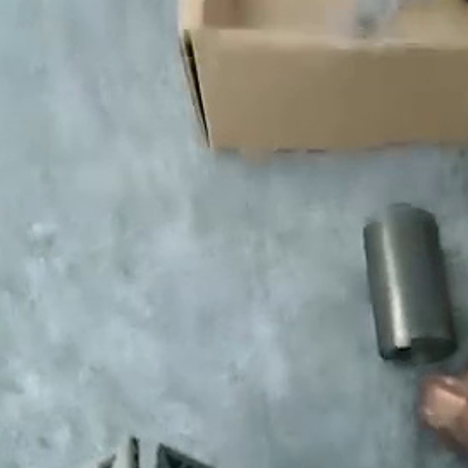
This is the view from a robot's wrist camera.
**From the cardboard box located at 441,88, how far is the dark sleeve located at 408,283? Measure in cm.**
~5.1 cm

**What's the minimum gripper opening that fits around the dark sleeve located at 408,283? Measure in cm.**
~1.8 cm

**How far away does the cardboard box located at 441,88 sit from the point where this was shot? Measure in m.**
~0.188 m

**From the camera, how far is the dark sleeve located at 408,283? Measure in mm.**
~174 mm

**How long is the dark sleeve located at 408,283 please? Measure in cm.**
~3.7 cm

